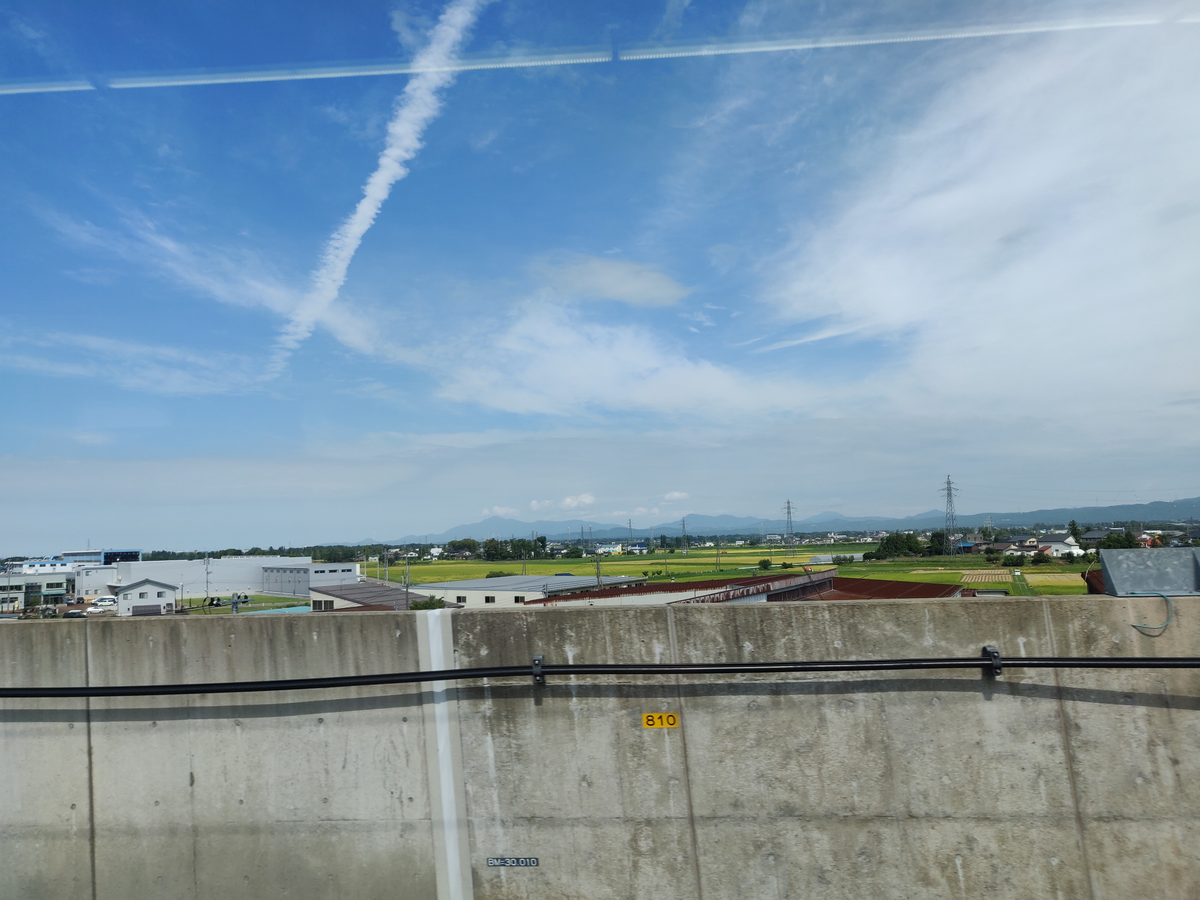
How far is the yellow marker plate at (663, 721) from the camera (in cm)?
614.0
